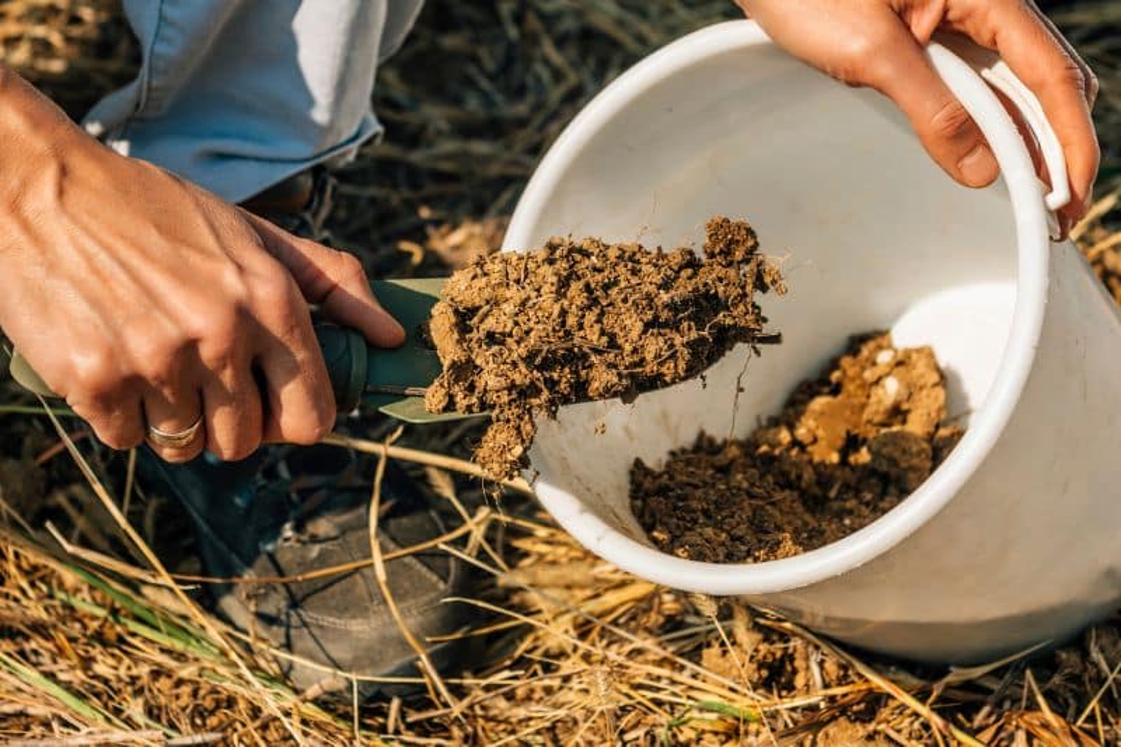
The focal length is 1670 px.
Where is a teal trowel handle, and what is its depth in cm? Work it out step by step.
Pixel: (334, 355)
Opposite edges: (11, 374), (367, 363)
Span in pixels = √((367 - 11)² + (374 - 363)²) = 356 px
True span ≈ 14.5 cm
Distance = focal length × true span / span in pixels = 1670 × 14.5 / 356 = 68.0 cm
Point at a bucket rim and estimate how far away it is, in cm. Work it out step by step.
Pixel: (981, 419)
Opposite edges: (771, 592), (931, 45)
Span in pixels = √((931 - 771)² + (592 - 45)²) = 570 px
True span ≈ 22.3 cm
Distance = focal length × true span / span in pixels = 1670 × 22.3 / 570 = 65.3 cm
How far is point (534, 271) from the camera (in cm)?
68.6
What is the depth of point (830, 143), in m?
0.81
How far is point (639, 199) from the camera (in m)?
0.79
